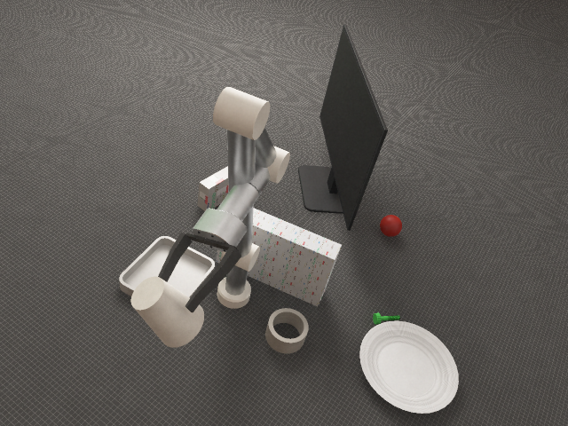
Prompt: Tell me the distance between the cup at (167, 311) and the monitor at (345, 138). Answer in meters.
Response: 0.86

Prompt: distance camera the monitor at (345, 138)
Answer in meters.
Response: 1.51

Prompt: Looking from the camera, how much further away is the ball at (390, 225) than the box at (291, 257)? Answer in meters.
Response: 0.27

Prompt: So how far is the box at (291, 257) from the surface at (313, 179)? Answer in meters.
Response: 0.49

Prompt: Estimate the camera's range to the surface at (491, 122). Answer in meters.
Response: 2.22

